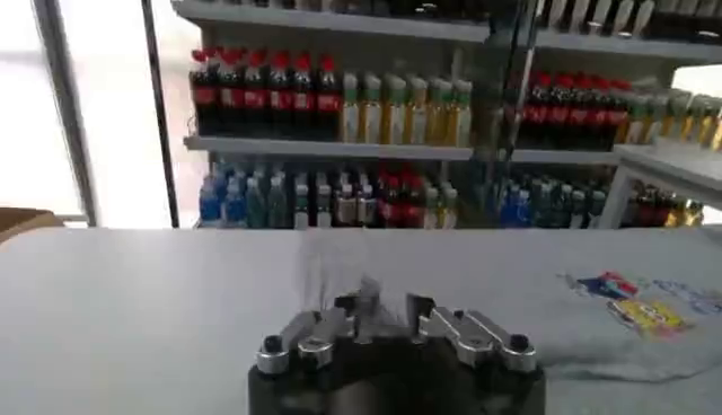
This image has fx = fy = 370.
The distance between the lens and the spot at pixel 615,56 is 1515 millimeters.
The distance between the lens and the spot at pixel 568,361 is 267 millimeters.
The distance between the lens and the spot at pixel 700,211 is 1412 millimeters.
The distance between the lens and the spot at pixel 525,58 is 998 millimeters.
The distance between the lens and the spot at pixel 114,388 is 221 millimeters.
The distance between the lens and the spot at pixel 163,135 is 996 millimeters.
